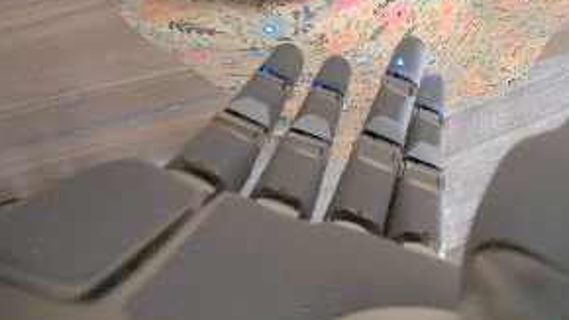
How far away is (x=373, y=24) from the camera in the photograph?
0.255 meters

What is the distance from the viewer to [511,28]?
1.392 ft

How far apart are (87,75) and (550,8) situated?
1.234 ft

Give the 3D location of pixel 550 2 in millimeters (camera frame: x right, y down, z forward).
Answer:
(217, -120, 310)

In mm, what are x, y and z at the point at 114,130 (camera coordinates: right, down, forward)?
(-160, -30, 507)

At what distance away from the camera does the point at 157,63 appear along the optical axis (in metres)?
0.359

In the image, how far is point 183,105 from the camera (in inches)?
18.48

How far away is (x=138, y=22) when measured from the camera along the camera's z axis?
210 millimetres

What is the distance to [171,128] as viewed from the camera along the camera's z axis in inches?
21.67

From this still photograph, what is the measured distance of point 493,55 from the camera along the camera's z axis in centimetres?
53.0

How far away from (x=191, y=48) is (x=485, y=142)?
1.832 feet

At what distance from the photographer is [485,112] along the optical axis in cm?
66.5

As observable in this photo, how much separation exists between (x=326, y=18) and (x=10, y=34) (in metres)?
0.169

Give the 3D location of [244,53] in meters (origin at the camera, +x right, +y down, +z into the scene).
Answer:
(-0.020, -0.056, 0.260)

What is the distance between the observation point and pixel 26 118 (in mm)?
418
